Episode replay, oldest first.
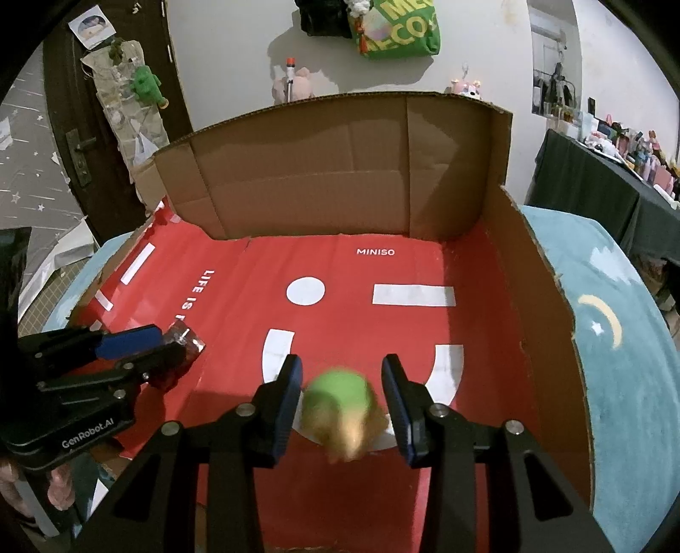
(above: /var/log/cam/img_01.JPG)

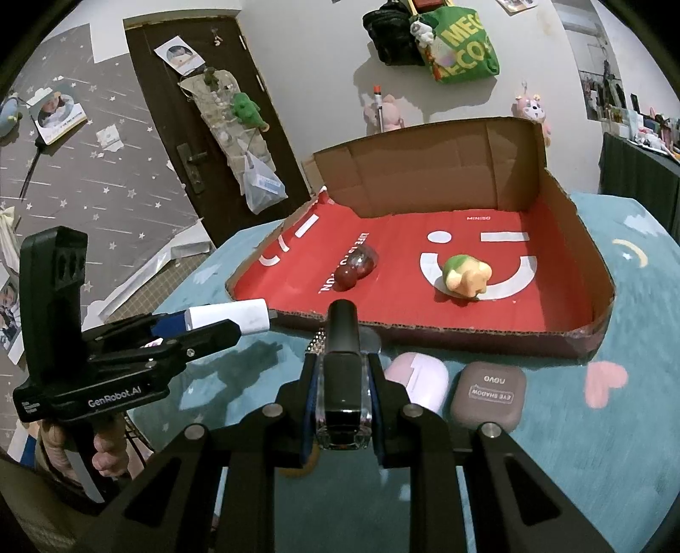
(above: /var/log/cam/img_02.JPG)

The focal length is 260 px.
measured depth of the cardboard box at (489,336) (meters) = 0.147
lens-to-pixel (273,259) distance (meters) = 0.345
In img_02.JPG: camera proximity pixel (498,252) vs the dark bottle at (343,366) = dark bottle at (343,366)
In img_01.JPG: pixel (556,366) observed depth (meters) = 0.082
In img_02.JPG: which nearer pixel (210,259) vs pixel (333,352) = pixel (333,352)
